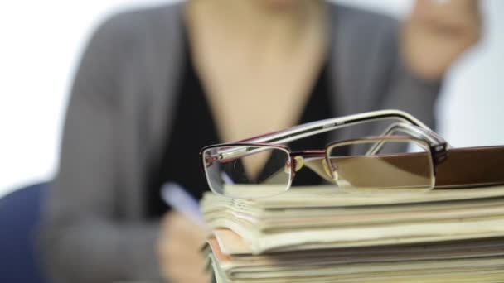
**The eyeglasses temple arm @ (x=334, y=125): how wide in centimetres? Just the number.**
0.6

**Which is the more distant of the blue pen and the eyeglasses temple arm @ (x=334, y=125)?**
blue pen

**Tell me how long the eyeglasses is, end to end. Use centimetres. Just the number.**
14.1

